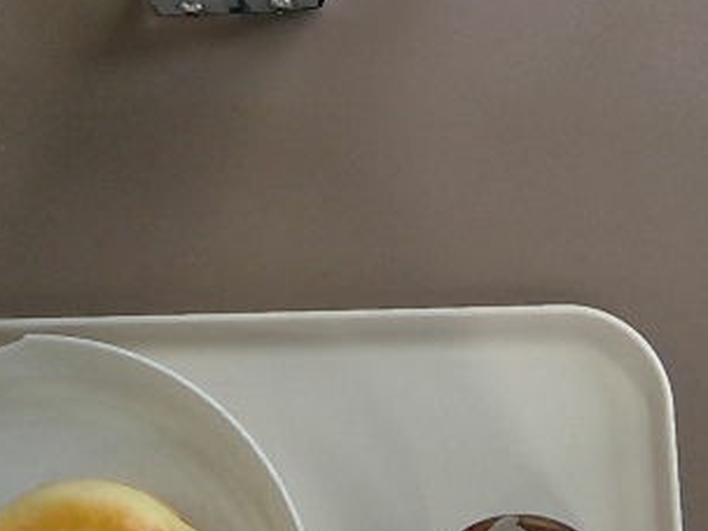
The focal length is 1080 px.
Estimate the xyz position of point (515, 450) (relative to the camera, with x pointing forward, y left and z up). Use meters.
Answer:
(0.361, -0.054, -0.062)

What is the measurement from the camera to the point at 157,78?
0.408m

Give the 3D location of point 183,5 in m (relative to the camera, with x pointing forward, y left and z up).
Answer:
(0.400, 0.062, 0.095)

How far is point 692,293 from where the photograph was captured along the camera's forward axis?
0.366m

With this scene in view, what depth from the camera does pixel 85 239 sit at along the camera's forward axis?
398 millimetres

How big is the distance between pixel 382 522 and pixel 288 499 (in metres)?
0.039

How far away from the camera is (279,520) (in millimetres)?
347

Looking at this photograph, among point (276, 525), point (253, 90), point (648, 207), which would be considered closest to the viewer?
point (276, 525)

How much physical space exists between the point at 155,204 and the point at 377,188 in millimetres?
80

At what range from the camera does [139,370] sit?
14.15 inches

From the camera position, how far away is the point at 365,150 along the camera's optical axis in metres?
0.392

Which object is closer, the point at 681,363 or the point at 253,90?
the point at 681,363

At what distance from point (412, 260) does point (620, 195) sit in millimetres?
78

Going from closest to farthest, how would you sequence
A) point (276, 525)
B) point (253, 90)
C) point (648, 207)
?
point (276, 525) → point (648, 207) → point (253, 90)

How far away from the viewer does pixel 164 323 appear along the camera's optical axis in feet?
1.246

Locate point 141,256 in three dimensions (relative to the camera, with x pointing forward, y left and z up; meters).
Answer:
(0.394, 0.075, 0.004)

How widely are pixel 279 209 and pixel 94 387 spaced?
0.087 metres

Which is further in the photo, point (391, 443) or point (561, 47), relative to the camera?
point (561, 47)

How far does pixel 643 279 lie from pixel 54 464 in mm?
210

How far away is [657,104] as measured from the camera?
38.2 cm

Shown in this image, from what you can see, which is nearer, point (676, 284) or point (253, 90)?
point (676, 284)

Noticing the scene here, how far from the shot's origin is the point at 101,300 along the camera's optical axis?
392 mm

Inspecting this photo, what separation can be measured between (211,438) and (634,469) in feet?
0.457
